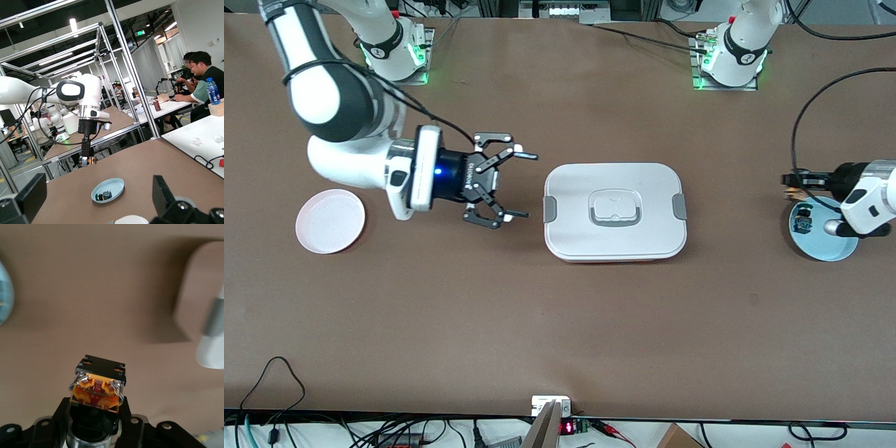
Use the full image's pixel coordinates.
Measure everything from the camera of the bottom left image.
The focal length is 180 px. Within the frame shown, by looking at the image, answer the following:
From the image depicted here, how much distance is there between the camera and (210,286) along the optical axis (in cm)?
30.2

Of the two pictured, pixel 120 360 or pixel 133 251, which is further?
pixel 120 360

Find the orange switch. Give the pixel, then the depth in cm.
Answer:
[97, 392], 13.0 cm

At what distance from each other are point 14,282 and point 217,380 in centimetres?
70.7

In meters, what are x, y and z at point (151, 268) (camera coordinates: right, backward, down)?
(0.079, -0.369, -0.137)

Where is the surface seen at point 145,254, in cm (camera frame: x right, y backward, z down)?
(6.4, -35.1, -15.8)

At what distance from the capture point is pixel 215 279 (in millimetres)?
289

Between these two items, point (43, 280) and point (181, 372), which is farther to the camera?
point (181, 372)

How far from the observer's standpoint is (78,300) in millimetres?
366

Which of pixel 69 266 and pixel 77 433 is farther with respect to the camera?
pixel 69 266

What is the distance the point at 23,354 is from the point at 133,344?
263 mm

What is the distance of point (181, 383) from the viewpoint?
24.34 inches

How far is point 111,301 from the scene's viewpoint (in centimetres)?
38.6

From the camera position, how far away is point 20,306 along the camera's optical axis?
34.1cm

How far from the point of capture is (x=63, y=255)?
0.315m

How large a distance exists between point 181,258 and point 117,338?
0.222 metres

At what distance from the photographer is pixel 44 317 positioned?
36.7 centimetres
